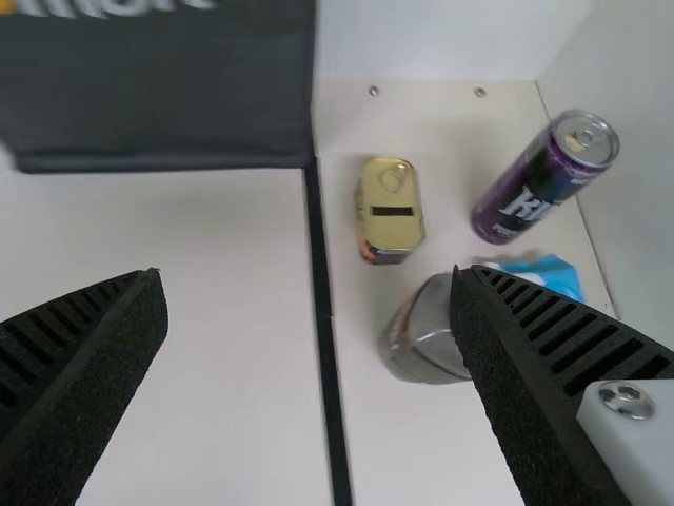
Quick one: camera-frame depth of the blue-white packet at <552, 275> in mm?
Maybe 393 mm.
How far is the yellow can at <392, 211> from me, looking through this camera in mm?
Roughly 397 mm from the viewpoint.
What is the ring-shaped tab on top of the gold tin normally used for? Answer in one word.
Opening
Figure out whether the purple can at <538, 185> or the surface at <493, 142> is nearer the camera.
The purple can at <538, 185>.
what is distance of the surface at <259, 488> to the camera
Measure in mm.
The camera is 337 mm from the surface at <259, 488>.
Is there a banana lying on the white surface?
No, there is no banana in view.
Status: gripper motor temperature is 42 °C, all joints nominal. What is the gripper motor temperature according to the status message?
42 °C
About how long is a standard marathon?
A standard marathon is about 42.2 kilometres long.
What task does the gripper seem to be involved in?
It seems to be picking up or sorting grocery items on a white surface.
